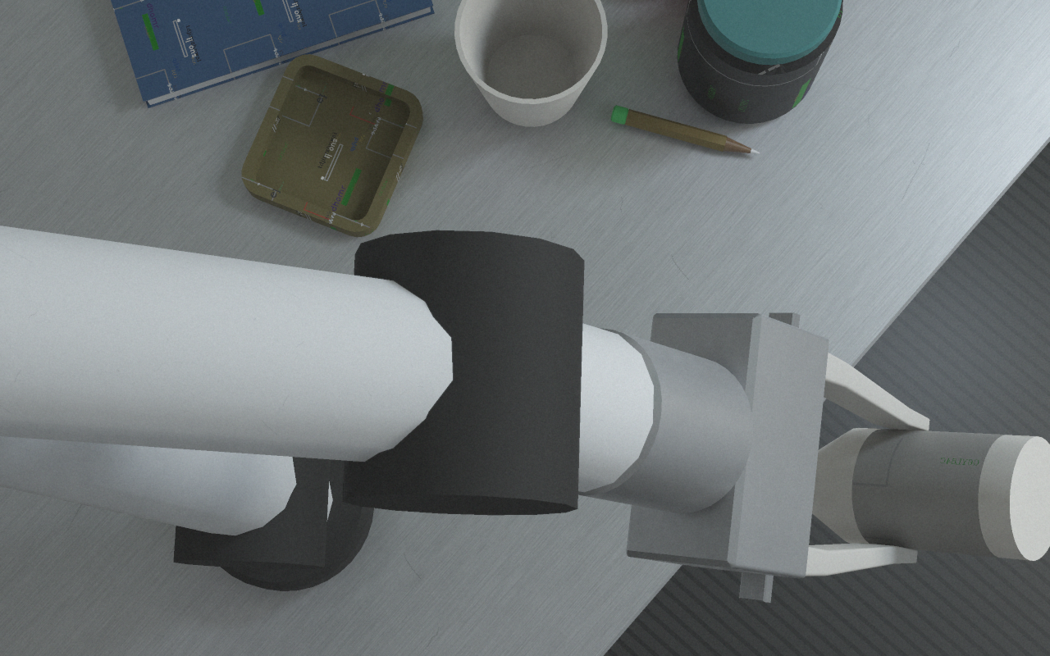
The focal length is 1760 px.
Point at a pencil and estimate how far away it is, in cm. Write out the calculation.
Pixel: (677, 130)
Endpoints: (612, 112), (759, 152)
Span in the image = √((759 − 612)² + (152 − 112)²) = 152 px
Physical span ≈ 9.5 cm
Distance = focal length × physical span / span in the image = 1760 × 9.5 / 152 = 110.0 cm
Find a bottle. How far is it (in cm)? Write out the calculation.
Pixel: (937, 491)
Endpoints: (929, 550), (937, 431)
Span in the image = √((937 − 929)² + (550 − 431)²) = 119 px
Physical span ≈ 5.6 cm
Distance = focal length × physical span / span in the image = 1760 × 5.6 / 119 = 82.8 cm
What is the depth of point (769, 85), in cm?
102.2
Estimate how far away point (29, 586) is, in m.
1.052
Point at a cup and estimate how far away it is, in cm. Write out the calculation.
Pixel: (531, 53)
Endpoints: (463, 63), (599, 63)
Span in the image = 599 − 463 = 136 px
Physical span ≈ 8.0 cm
Distance = focal length × physical span / span in the image = 1760 × 8.0 / 136 = 103.5 cm
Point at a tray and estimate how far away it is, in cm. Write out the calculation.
Pixel: (332, 145)
Endpoints: (302, 216), (363, 74)
Span in the image = √((363 − 302)² + (216 − 74)²) = 155 px
Physical span ≈ 9.8 cm
Distance = focal length × physical span / span in the image = 1760 × 9.8 / 155 = 111.3 cm
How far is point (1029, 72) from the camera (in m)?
1.106
